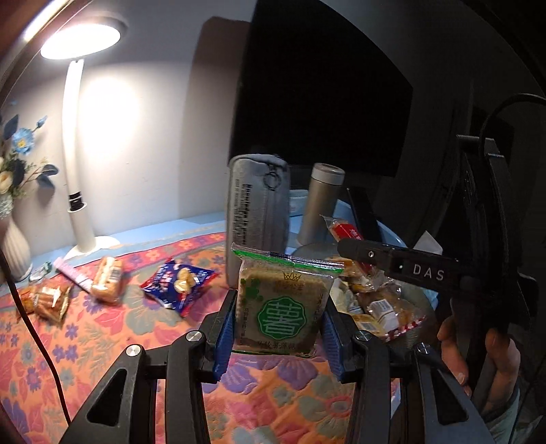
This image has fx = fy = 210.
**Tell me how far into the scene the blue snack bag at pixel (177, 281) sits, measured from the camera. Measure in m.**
0.282 m.

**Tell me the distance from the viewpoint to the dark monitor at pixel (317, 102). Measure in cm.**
46.5 cm.

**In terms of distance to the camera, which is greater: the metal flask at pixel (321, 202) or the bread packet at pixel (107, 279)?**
The metal flask.

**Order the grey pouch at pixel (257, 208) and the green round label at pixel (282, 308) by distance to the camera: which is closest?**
The green round label.

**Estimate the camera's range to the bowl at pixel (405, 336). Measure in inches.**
10.0 in.

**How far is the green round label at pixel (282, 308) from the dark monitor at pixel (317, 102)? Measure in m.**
0.559 m.

